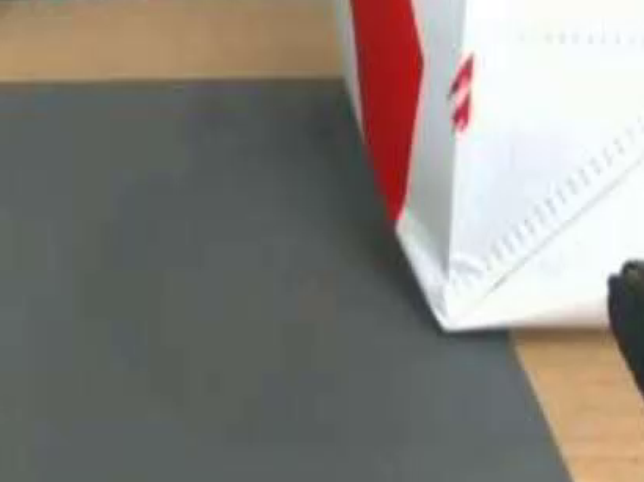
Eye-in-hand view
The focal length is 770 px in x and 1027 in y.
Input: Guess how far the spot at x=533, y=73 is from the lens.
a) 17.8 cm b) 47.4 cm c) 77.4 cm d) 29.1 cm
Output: d
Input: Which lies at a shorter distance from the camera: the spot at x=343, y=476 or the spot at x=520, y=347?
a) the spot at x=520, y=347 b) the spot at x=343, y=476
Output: b
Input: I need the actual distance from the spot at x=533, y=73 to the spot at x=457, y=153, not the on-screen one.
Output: 3.4 cm
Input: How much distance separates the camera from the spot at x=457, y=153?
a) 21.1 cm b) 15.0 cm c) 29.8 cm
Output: c
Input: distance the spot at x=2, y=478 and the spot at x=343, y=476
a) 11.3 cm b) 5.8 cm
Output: a
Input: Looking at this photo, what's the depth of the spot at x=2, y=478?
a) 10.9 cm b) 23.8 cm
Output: b
